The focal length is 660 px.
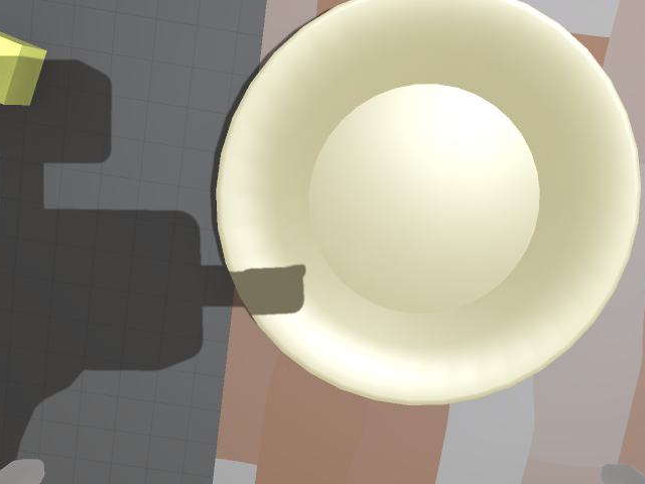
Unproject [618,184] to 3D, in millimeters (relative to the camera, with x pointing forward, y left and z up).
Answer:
(324, -146, 29)

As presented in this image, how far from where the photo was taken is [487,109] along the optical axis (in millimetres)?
331

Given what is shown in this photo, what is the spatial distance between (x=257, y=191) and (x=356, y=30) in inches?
3.56

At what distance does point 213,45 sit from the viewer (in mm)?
331

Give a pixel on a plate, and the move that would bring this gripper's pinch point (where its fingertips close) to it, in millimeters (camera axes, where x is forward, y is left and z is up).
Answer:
(428, 197), offset (226, -54, 62)

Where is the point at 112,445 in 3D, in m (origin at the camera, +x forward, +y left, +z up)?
(0.373, 0.117, -0.114)

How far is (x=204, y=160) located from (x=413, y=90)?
4.43 inches

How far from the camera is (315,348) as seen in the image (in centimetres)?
34.2

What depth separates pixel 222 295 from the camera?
355 mm

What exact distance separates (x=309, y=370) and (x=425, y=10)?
18.6 cm

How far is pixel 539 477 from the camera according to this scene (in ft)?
1.225

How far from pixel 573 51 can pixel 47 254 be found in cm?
28.4

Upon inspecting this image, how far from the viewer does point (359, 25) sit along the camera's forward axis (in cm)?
31.2

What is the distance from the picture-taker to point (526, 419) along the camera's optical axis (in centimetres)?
36.7

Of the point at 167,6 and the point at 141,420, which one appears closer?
the point at 167,6

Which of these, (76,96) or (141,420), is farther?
(141,420)

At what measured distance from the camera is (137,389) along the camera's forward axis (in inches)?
14.42
